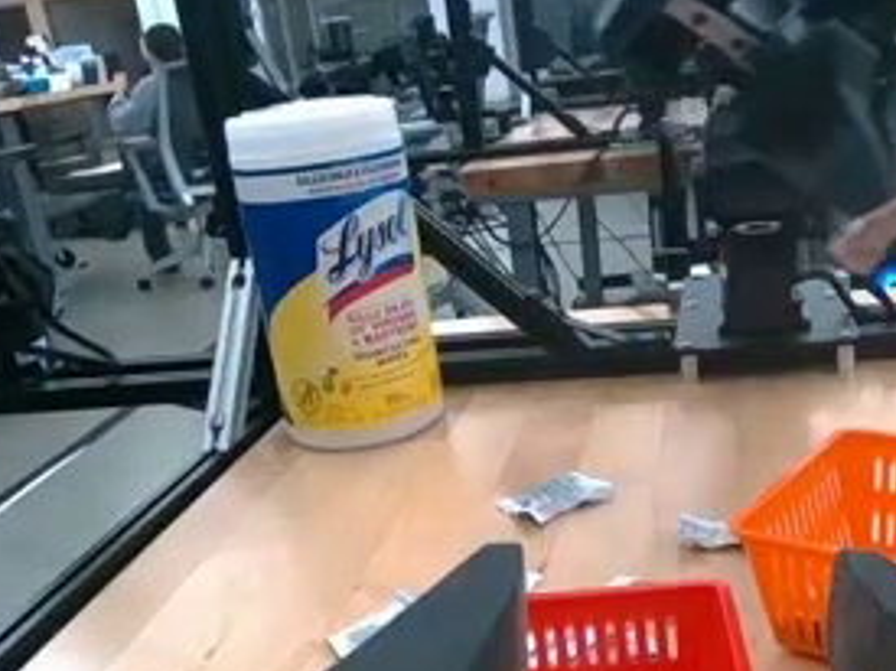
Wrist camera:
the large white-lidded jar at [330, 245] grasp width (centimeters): 10.3
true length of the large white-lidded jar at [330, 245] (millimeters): 225
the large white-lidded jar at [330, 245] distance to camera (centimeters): 66.3
